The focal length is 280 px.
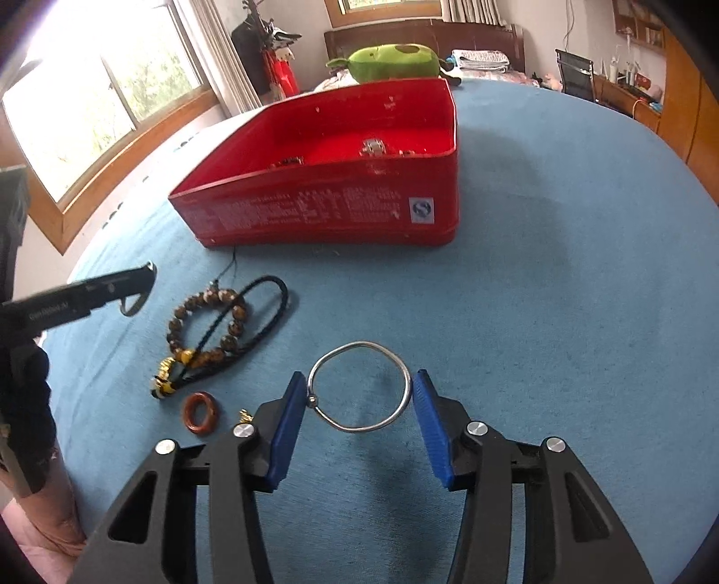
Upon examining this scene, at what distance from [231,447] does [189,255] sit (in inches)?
9.66

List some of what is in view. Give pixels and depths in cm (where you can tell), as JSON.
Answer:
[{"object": "bedspread", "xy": [561, 315], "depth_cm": 13.5}, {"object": "small brown ring", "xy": [201, 412]}]

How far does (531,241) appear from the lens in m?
0.17

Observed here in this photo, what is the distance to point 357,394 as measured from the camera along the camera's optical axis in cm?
14.1

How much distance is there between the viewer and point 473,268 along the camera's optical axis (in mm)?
166

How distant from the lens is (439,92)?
247mm

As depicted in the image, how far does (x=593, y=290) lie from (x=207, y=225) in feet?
1.02

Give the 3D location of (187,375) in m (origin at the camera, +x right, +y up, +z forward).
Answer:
(-0.124, -0.050, 0.168)

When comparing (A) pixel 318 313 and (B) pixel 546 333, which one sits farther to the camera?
(A) pixel 318 313

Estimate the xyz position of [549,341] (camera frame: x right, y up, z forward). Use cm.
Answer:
(10.8, -2.0, 12.9)

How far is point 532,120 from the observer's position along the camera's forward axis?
0.899ft

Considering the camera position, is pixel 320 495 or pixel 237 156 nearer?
pixel 320 495

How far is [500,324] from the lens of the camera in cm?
14.2

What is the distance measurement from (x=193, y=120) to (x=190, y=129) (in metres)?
0.07

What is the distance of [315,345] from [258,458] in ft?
0.31

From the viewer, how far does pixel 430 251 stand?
180 millimetres

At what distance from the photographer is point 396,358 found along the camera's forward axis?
5.44 inches

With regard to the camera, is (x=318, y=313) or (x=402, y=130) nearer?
(x=318, y=313)
